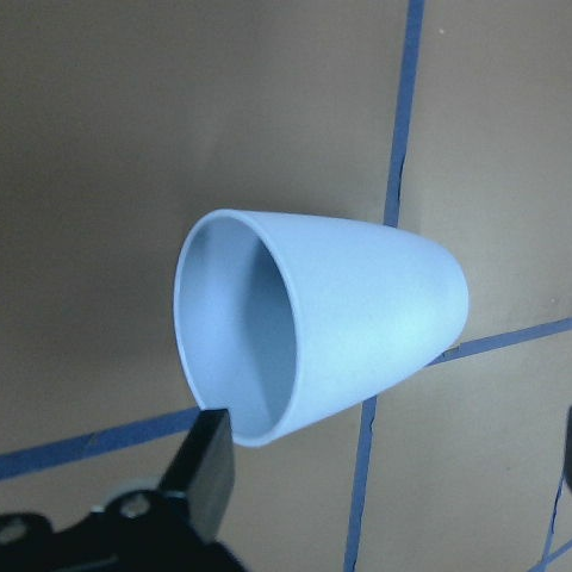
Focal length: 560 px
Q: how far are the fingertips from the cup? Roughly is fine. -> ~4 centimetres
